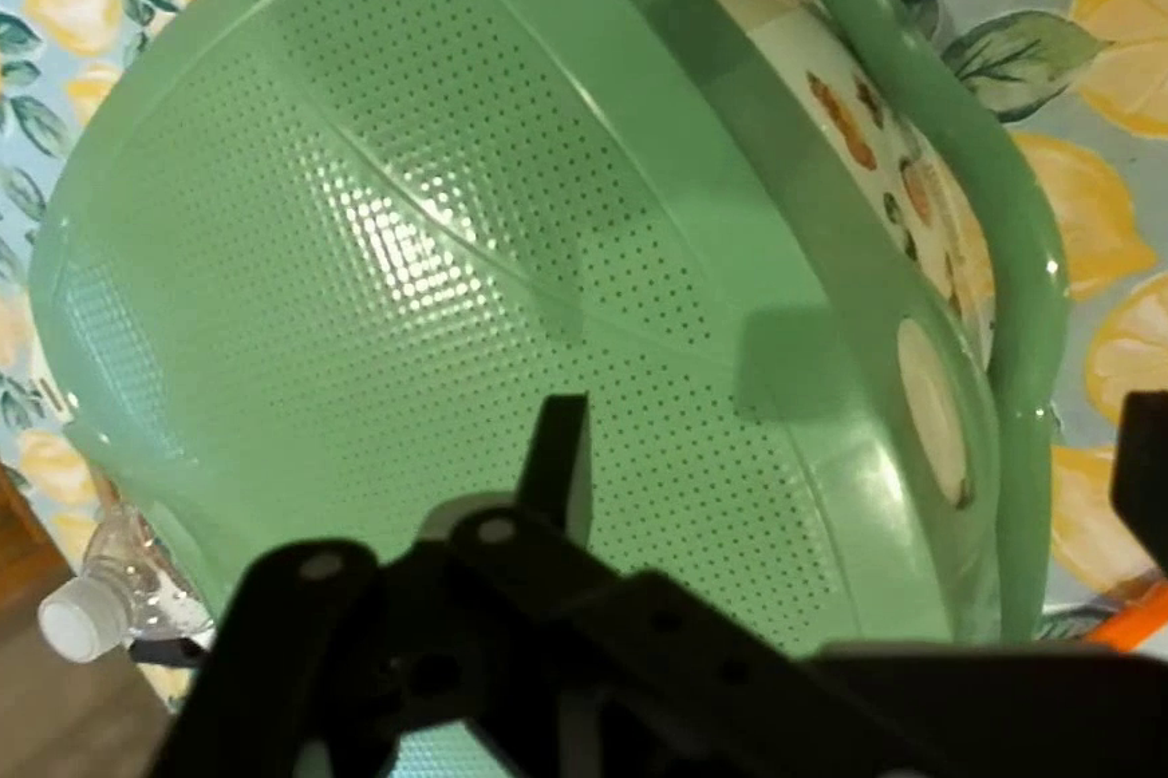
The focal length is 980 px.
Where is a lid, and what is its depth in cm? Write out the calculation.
Position in the image: (82, 611)
Edge pixels: (60, 587), (106, 651)
Size in pixels = √((106 - 60)² + (651 - 587)²) = 79 px
True size ≈ 2.9 cm
Distance from the camera = focal length × true size / size in pixels = 980 × 2.9 / 79 = 36.0 cm
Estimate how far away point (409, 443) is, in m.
0.217
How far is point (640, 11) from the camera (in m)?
0.181
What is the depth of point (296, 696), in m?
0.088
